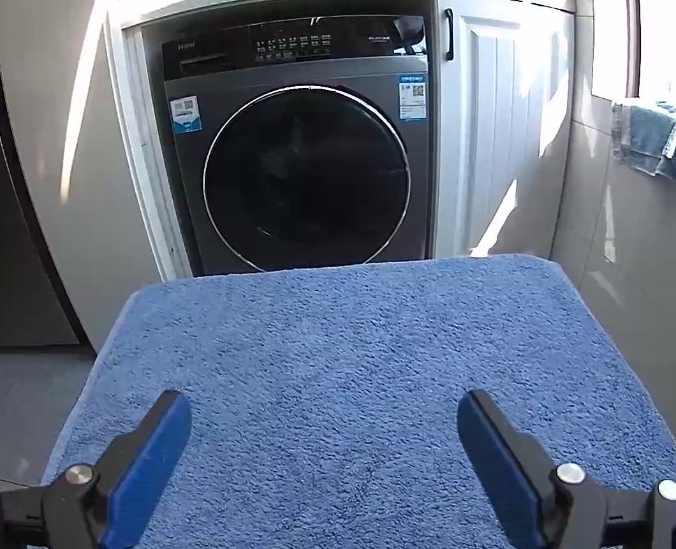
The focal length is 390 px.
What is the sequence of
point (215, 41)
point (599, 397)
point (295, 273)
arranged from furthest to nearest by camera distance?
point (215, 41) > point (295, 273) > point (599, 397)

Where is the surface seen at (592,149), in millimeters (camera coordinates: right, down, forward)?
(661, -327, 824)

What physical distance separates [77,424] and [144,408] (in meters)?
0.078

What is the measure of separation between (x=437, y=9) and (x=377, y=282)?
2.239 ft

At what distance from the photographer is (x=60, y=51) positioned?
588 mm

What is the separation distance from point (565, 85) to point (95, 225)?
1.257 meters

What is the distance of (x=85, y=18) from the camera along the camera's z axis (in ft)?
1.845

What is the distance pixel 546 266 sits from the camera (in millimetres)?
495

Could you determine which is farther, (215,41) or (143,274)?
(143,274)

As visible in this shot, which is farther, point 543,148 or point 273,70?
point 543,148

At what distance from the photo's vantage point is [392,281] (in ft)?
1.589

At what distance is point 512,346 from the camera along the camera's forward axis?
0.374 meters

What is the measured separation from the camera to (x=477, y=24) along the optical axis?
0.746 m

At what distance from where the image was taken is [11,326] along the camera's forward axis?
100.7 centimetres

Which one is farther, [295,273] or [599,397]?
[295,273]

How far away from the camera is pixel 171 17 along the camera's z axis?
2.235 ft

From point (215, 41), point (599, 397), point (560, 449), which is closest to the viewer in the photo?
point (560, 449)

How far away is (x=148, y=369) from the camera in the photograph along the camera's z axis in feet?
1.230

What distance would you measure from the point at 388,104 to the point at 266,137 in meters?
0.280

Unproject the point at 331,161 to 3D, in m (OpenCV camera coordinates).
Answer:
(-0.013, -0.252, 0.851)

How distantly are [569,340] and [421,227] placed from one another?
0.647 meters

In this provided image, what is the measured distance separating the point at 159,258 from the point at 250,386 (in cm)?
67.2

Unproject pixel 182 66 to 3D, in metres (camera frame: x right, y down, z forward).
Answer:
(-0.341, -0.465, 0.734)
